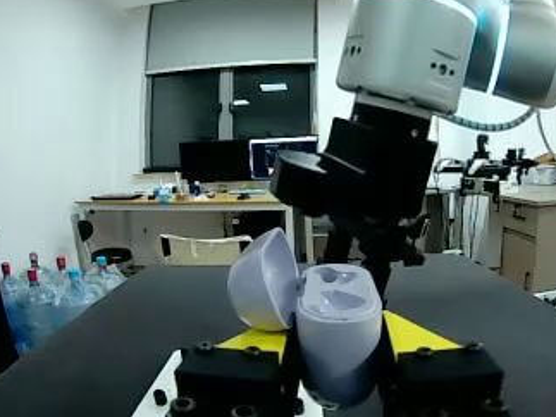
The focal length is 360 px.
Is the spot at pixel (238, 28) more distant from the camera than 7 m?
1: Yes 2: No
2
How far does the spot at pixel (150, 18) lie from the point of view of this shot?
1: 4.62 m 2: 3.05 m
2
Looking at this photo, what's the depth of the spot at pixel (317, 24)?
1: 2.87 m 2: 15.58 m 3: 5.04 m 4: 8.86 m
1
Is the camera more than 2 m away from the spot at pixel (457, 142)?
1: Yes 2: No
1
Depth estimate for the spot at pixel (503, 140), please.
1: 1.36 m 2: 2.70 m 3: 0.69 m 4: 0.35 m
2
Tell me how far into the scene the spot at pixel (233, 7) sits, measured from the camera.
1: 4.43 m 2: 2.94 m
2
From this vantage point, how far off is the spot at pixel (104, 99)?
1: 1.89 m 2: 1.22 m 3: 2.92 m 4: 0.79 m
3
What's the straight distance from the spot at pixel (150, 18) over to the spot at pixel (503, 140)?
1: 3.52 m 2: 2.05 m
1
